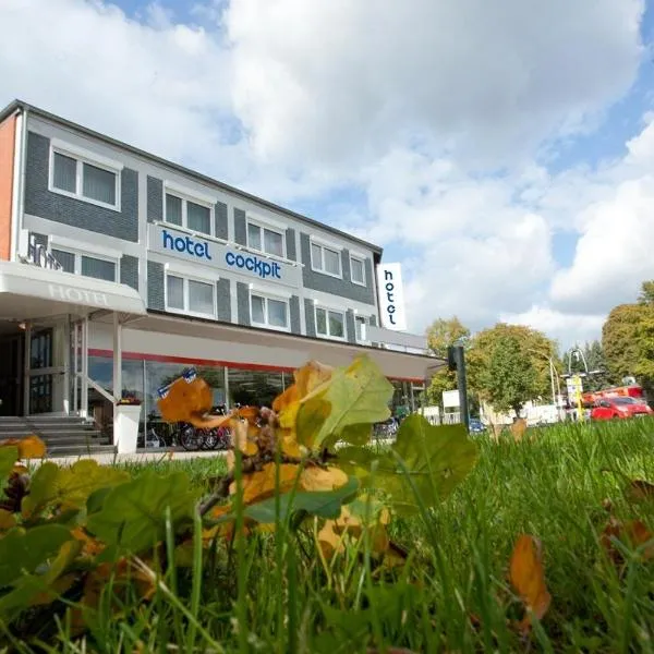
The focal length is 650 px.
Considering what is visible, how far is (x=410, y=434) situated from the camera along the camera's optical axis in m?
0.85

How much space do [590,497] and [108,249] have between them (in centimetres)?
1828

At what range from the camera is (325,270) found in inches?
1045

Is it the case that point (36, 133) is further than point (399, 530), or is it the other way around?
point (36, 133)

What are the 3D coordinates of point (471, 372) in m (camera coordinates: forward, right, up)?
(49.00, 10.95, -3.43)

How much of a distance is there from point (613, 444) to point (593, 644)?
2498 mm

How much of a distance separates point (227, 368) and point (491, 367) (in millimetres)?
29455

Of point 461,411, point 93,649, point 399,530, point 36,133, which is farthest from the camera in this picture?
point 36,133

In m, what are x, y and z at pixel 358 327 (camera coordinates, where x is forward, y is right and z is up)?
(27.44, 1.32, -0.02)

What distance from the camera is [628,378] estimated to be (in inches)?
2232

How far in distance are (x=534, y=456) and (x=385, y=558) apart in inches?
61.6

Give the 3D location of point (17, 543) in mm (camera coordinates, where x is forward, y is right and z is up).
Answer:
(646, -309, -216)

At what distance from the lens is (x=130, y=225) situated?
62.7ft

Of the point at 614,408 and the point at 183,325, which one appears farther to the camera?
the point at 614,408

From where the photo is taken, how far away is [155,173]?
20266 mm

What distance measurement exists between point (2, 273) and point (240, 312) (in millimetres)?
10543

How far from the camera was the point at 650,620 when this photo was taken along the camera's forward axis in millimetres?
671

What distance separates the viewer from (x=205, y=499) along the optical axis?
766 millimetres

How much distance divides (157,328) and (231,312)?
5.14m

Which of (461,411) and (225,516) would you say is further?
(461,411)

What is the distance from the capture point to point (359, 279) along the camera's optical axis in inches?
1112

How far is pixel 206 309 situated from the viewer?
832 inches

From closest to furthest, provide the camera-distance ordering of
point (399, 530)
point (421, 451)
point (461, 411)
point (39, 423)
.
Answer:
1. point (421, 451)
2. point (399, 530)
3. point (461, 411)
4. point (39, 423)
